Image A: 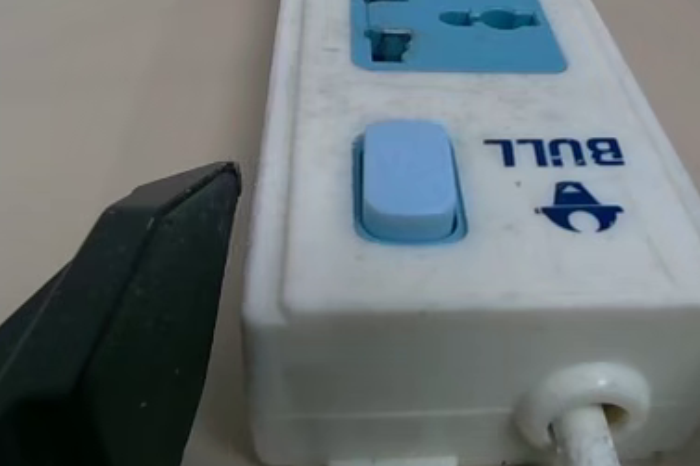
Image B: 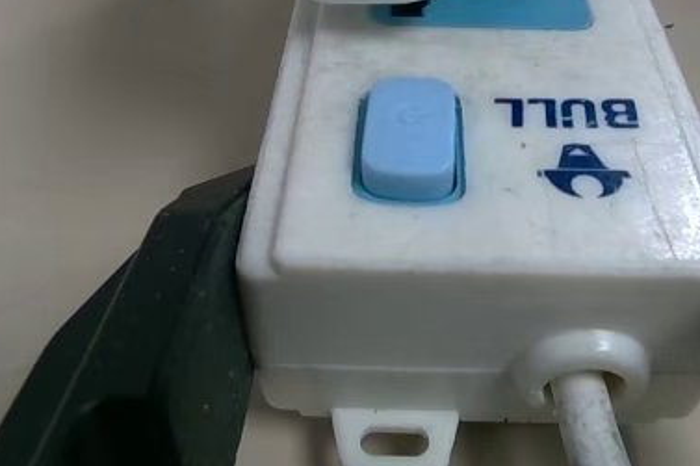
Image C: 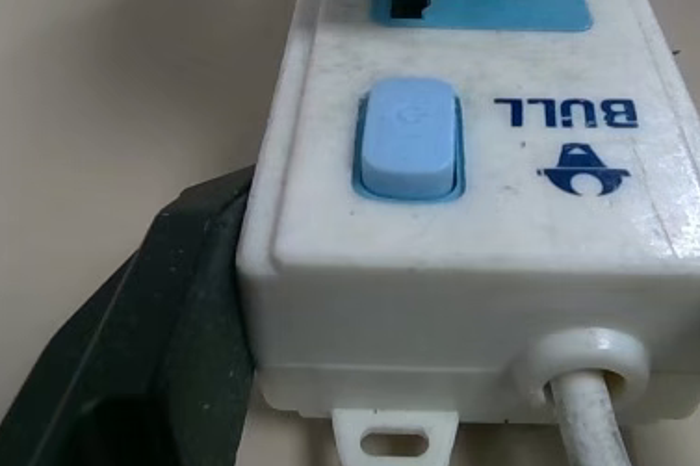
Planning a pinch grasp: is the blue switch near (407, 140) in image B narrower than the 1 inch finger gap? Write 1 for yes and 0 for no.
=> 1
